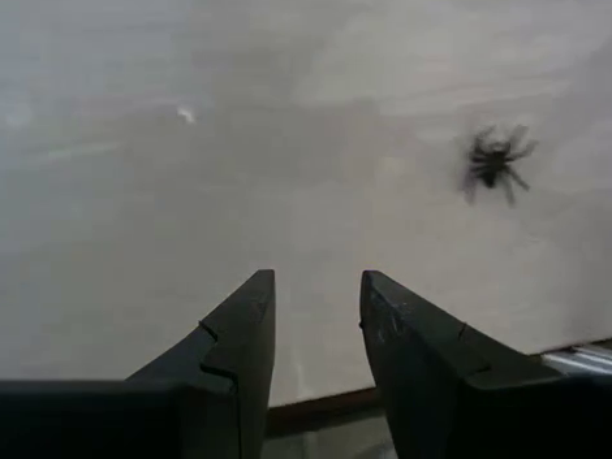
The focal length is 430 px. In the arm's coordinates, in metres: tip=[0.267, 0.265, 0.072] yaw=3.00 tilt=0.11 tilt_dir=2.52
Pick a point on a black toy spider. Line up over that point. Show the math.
Black toy spider: at (491, 155)
Spot straight below the gripper: (297, 201)
Gap right in the image ≈ 0.081 m
Gap up in the image ≈ 0.017 m
Image right, in the arm's axes = (cos(yaw), sin(yaw)) = (cos(3.00), sin(3.00)) = (-0.990, 0.141)
Image up, in the arm's axes = (-sin(yaw), cos(yaw)) = (-0.141, -0.990)
Move = gap right * image right + gap up * image up = 0.081 * (-0.990, 0.141) + 0.017 * (-0.141, -0.990) = (-0.083, -0.005) m
New position = tip + move = (0.267, 0.265) + (-0.083, -0.005) = (0.184, 0.260) m
Length of the move = sqrt((-0.083)^2 + (-0.005)^2) = 0.083 m
Lined up to begin with (within 0.02 m)? 0.083 >= 0.02, so no
